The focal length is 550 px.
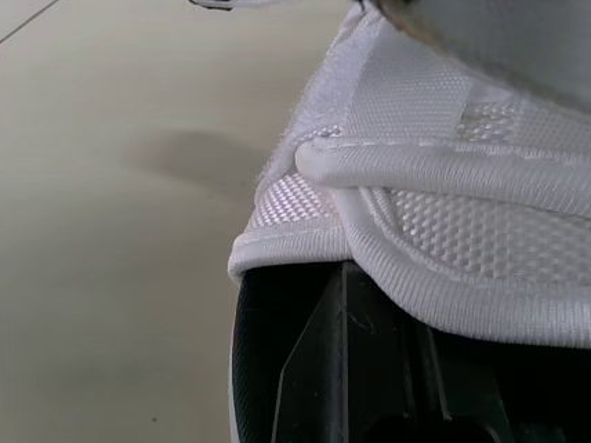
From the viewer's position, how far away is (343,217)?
7.8 cm

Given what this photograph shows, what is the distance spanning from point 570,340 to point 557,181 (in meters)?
0.019

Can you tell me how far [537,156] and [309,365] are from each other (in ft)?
0.126

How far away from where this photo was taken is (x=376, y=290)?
0.236ft

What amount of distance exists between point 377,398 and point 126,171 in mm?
128

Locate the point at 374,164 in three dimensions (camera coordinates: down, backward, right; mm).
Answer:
(-8, -76, 11)

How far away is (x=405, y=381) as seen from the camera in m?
0.060

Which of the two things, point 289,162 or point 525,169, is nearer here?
point 525,169

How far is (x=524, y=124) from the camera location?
0.226 feet

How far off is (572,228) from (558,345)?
0.047 ft

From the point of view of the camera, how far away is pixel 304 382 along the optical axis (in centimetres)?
6.4

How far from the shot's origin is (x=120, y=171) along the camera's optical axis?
0.546 ft

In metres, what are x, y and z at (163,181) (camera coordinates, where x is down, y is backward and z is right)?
(-0.012, -0.159, -0.038)

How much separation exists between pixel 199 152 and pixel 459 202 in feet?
0.366

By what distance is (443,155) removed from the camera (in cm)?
7.1

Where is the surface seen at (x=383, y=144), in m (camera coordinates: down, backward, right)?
(-0.011, -0.077, 0.013)

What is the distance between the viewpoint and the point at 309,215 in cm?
8.5

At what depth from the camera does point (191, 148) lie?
6.66 inches

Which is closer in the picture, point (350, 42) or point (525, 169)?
point (525, 169)

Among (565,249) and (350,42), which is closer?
(565,249)

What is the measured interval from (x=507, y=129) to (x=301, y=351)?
0.039 m
